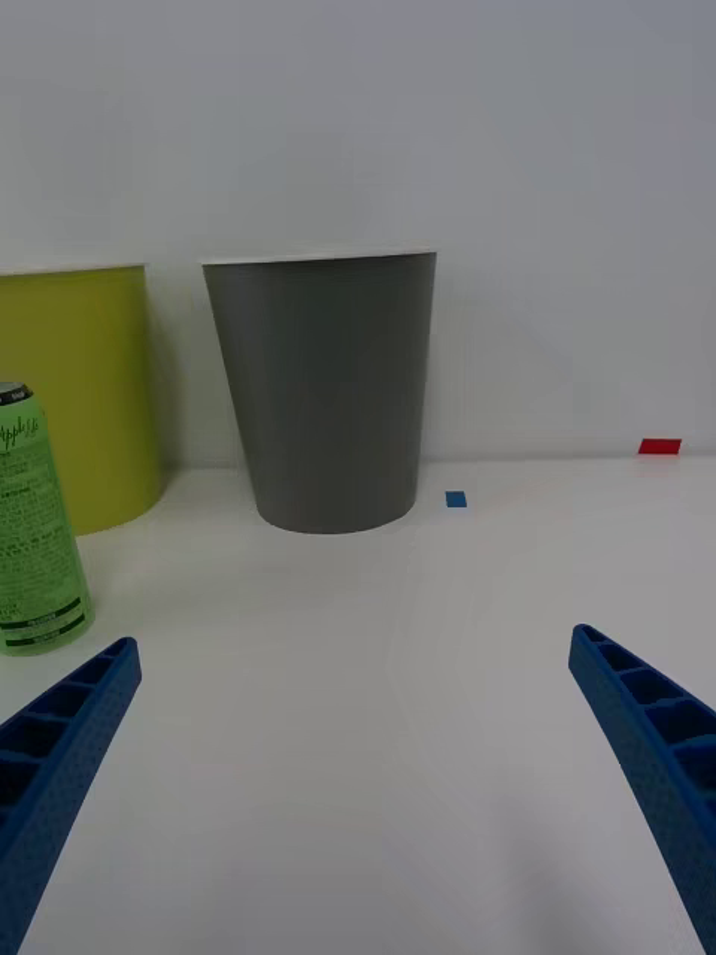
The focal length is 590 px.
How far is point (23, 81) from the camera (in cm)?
54.1
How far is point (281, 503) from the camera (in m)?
0.524
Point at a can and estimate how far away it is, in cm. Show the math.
Pixel: (44, 588)
Edge pixels: (46, 424), (46, 651)
Size in the image = 651 - 424 = 227 px
True size: about 14.6 cm
Depth = focal length * true size / size in the image = 590 * 14.6 / 227 = 37.9 cm
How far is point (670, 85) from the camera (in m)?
0.528
